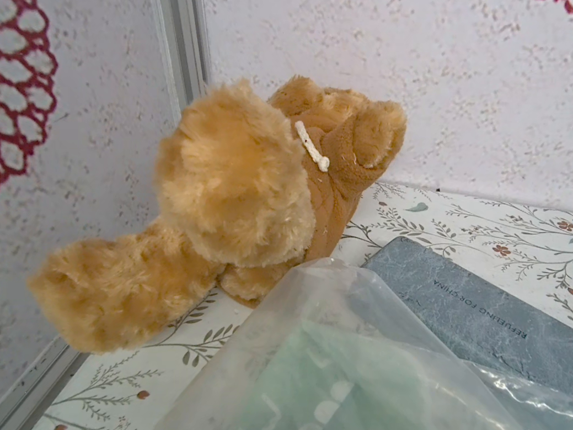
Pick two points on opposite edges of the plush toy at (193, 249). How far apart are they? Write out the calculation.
Actual size ≈ 26.5 cm
Edge pixels: (99, 351), (342, 90)
Apparent size = √((342 - 99)² + (351 - 90)²) = 357 px
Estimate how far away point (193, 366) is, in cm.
24.5
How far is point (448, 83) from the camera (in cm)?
39.2
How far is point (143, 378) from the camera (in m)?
0.237
